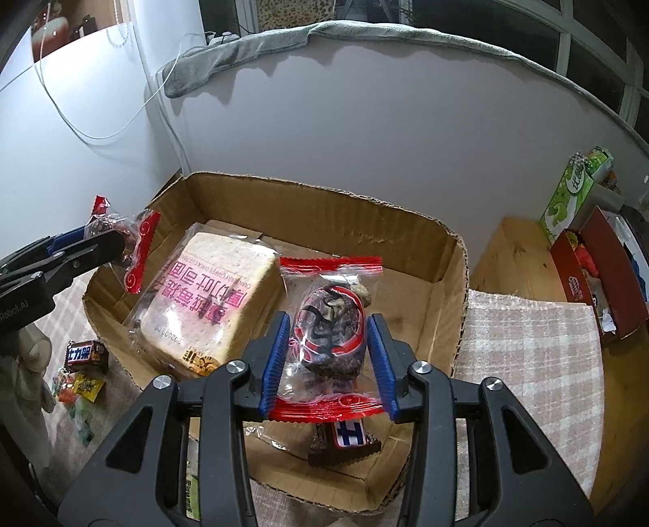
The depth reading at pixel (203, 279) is 0.159 m.
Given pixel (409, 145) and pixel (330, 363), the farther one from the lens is pixel (409, 145).
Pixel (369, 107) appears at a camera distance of 0.446 m.
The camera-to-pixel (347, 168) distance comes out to 0.571 m.
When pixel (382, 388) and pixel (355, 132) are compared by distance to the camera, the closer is pixel (382, 388).
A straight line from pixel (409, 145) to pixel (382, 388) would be 0.533 m long.
